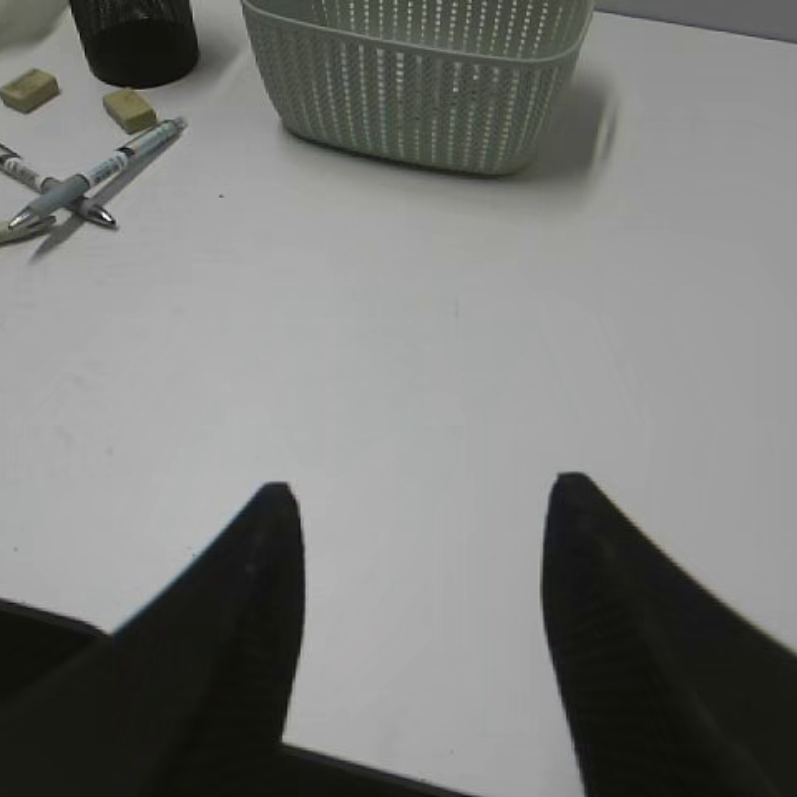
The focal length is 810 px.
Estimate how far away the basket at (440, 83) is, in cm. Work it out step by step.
Physical size ≈ 18.6 cm
Edges: (266, 87), (563, 87)
Size in pixels = 563 - 266 = 297 px
Depth = focal length * physical size / size in pixels = 810 * 18.6 / 297 = 50.7 cm
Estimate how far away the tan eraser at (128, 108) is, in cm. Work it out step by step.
Physical size ≈ 3.3 cm
Edges: (113, 93), (147, 127)
Size in pixels = sqrt((147 - 113)^2 + (127 - 93)^2) = 48 px
Depth = focal length * physical size / size in pixels = 810 * 3.3 / 48 = 55.7 cm
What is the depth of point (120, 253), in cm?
47.5
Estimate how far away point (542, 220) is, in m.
0.51
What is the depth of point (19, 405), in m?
0.41
